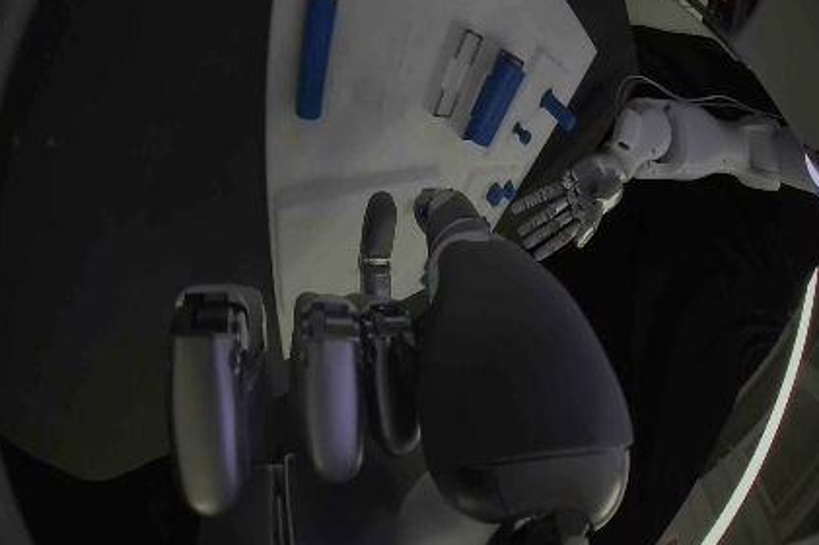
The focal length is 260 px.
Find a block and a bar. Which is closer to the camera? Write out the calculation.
Block: pixel (497, 94), depth ≈ 17.8 cm
Bar: pixel (316, 57), depth ≈ 10.0 cm
Compare the depths: 10.0 < 17.8
Closer to the camera: bar
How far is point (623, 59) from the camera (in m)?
0.353
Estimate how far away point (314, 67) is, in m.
0.103
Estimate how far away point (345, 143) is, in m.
0.166
